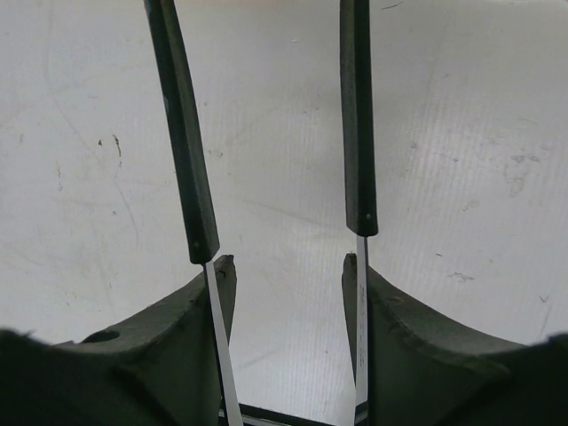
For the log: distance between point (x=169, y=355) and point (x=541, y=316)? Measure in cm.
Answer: 30.3
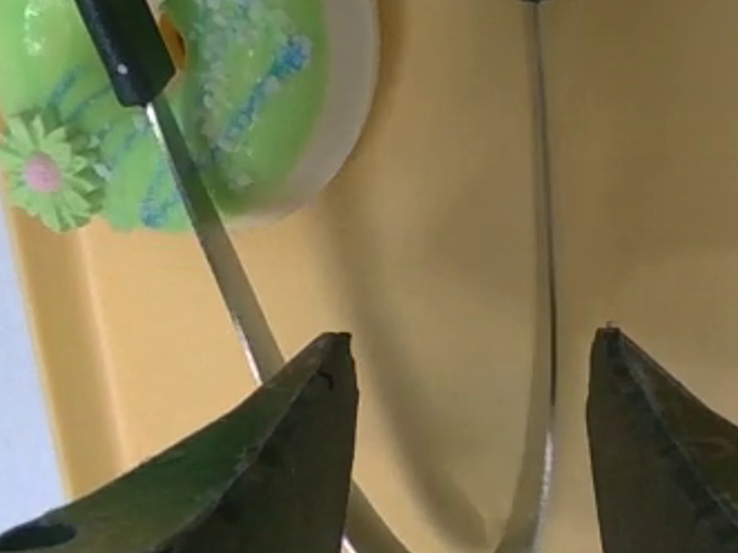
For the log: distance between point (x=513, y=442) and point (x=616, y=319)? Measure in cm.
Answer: 3.2
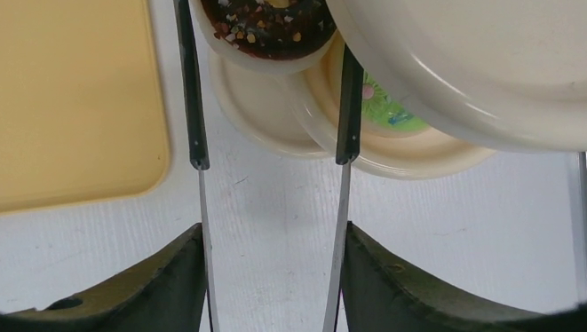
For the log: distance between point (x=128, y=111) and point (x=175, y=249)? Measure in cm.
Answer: 25.2
